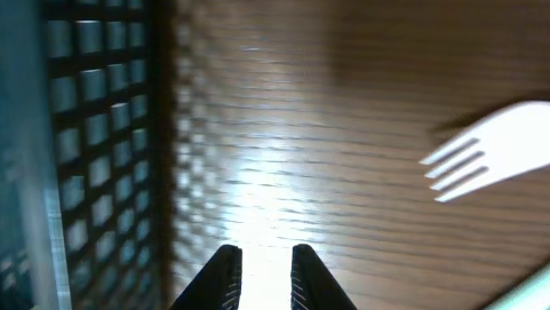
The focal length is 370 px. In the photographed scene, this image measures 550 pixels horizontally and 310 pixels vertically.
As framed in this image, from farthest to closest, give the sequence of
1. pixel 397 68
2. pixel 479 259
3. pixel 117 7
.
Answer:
1. pixel 479 259
2. pixel 397 68
3. pixel 117 7

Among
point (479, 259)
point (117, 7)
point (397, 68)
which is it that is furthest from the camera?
point (479, 259)

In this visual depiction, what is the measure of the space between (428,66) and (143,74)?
10.4 centimetres

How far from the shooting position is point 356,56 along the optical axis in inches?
5.46

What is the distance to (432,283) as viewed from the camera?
16.5 cm

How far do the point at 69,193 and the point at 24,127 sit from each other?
19 millimetres

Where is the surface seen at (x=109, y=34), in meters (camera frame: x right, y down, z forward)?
(-0.047, -0.034, 0.103)

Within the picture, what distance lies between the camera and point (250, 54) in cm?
14.2

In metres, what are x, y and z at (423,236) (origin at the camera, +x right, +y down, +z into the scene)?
(0.062, 0.034, 0.159)

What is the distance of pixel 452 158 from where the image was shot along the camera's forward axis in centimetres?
14.7

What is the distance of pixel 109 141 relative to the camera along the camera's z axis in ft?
0.36

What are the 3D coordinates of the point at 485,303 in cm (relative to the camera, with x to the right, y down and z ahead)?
(9.1, 6.4, 16.6)

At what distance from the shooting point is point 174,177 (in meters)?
0.16

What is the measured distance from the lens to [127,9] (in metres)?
0.11

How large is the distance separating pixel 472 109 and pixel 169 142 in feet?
0.40

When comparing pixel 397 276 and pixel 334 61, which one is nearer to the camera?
pixel 334 61

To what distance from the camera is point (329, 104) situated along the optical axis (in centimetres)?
14.5

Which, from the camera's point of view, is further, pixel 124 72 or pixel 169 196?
pixel 169 196

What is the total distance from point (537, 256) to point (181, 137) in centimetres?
15.6

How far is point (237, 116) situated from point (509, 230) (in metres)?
0.12

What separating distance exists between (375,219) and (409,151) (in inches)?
1.27

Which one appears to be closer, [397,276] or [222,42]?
[222,42]

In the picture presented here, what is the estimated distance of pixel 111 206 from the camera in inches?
4.53
